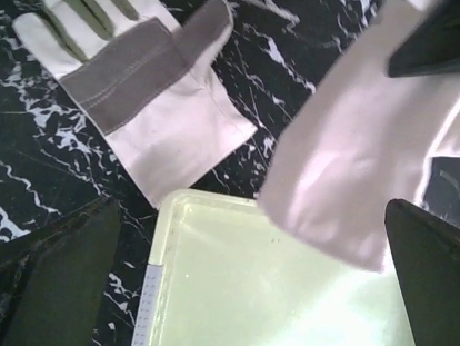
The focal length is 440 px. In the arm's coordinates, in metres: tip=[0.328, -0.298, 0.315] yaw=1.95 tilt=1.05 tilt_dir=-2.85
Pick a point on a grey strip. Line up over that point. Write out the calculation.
Grey strip: pixel (147, 59)
Where the gripper would land: (209, 222)
Offset right in the picture ~ -0.069 m
Offset up in the picture ~ 0.162 m
Picture right, in the arm's axes = (cos(yaw), sin(yaw)) = (cos(1.95), sin(1.95)) = (-0.370, 0.929)
Picture up, in the arm's axes = (-sin(yaw), cos(yaw)) = (-0.929, -0.370)
Move = offset right * picture right + offset up * picture up = -0.069 * (-0.370, 0.929) + 0.162 * (-0.929, -0.370) = (-0.125, -0.124) m
Target = tip + move = (0.328, -0.298) + (-0.125, -0.124) = (0.203, -0.422) m
Length of the move = sqrt((-0.125)**2 + (-0.124)**2) = 0.176 m
Lined up before moving (within 0.02 m)? 0.176 >= 0.02, so no
